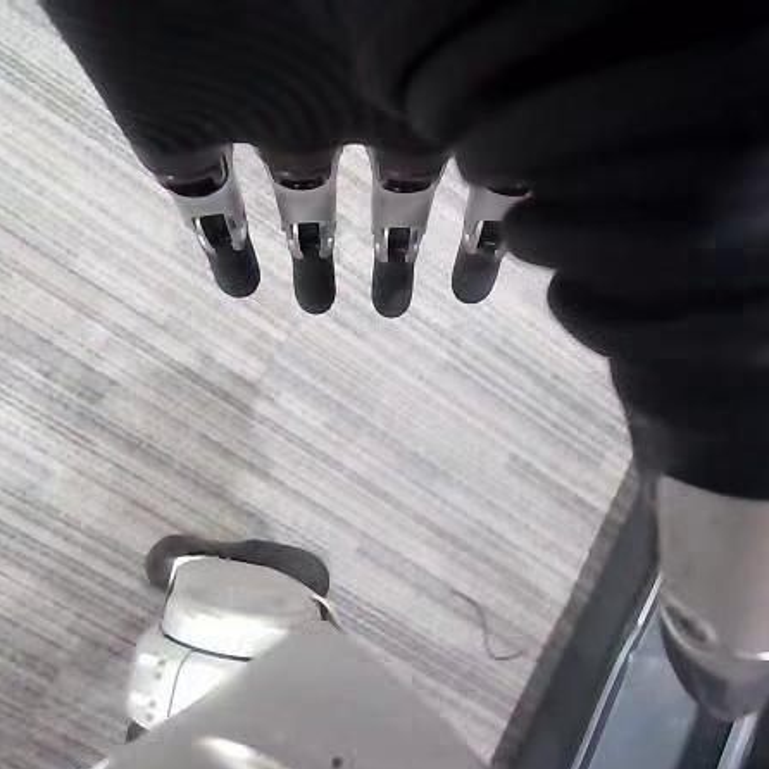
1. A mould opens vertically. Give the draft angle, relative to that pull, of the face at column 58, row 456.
90°
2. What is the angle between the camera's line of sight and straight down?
17°
